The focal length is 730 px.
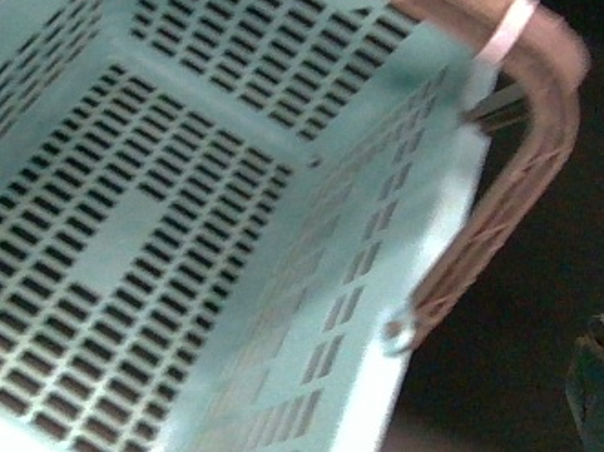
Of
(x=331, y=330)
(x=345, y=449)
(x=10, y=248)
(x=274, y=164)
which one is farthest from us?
(x=274, y=164)

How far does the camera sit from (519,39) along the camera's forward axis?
0.26 meters

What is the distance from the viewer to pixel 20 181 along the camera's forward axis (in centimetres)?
47.7

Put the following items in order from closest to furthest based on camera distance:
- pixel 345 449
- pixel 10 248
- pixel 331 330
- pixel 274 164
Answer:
1. pixel 345 449
2. pixel 331 330
3. pixel 10 248
4. pixel 274 164

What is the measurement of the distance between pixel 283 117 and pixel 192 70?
0.267 feet

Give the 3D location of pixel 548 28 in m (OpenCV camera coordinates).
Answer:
(0.087, -0.071, 0.269)

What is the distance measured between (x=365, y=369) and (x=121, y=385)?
0.676ft

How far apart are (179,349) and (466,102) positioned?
23.4 cm

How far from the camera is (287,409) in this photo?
34.0 cm

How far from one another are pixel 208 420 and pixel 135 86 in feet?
0.86

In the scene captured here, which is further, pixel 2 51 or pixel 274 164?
pixel 274 164

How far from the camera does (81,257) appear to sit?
0.47m

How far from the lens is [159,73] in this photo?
0.57m

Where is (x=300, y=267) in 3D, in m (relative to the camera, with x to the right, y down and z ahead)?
(-0.002, 0.026, 0.477)

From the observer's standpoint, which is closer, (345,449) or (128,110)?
(345,449)

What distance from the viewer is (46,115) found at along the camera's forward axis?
50.4 cm

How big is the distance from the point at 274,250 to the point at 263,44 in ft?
0.49

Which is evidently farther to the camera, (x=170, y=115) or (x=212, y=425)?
(x=170, y=115)

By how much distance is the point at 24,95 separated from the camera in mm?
472

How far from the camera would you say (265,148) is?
1.878ft

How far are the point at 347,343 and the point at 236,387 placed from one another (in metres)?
0.13

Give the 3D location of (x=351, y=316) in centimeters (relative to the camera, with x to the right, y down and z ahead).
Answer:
(2.2, 4.2, 34.7)

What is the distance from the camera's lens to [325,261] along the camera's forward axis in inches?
17.38
